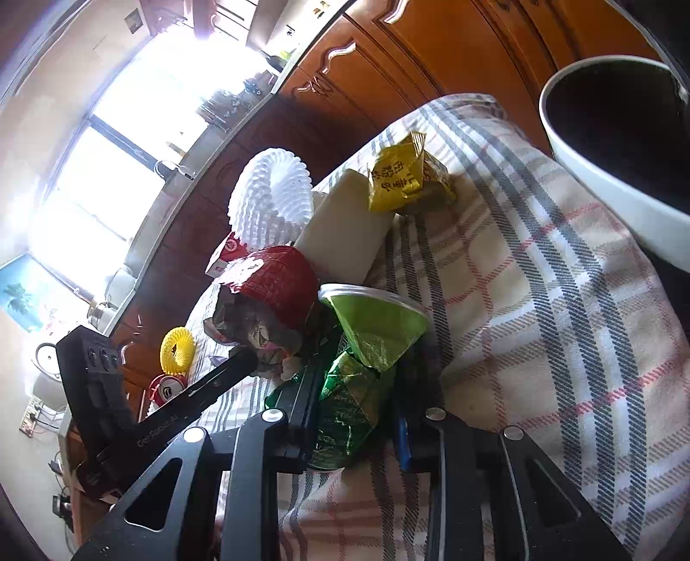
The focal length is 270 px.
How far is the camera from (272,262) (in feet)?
0.474

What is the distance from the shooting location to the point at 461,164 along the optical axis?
0.153m

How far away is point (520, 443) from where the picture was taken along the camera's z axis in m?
0.060

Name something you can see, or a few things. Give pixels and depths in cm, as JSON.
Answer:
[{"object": "green wrapper", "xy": [358, 388], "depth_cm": 9.2}]

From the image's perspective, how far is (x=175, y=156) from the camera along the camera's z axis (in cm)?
145.1

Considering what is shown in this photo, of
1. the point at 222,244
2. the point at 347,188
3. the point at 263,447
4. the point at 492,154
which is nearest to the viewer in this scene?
the point at 263,447

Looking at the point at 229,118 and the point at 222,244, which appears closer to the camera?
the point at 222,244

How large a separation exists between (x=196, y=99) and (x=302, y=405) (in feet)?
7.812

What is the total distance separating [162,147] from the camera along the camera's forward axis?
1396mm

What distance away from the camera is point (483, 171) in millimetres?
133

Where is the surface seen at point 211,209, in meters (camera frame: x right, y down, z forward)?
(-0.783, -0.487, 1.294)

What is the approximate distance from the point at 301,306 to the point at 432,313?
73 millimetres

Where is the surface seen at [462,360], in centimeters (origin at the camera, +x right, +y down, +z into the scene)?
(4.5, 2.6, 9.9)

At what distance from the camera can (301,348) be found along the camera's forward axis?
6.32 inches

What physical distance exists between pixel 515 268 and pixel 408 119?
0.782 feet

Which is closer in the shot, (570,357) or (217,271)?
(570,357)

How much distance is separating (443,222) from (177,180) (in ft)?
6.658

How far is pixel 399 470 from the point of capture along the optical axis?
0.290 feet
